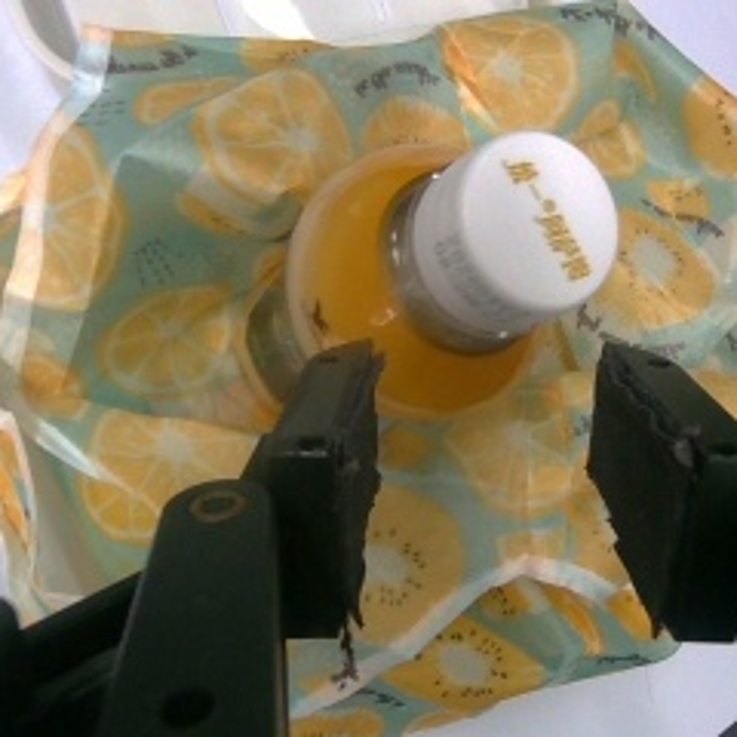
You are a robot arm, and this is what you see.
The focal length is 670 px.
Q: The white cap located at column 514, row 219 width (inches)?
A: About 1.3 inches
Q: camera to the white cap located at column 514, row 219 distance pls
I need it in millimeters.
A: About 102 millimeters
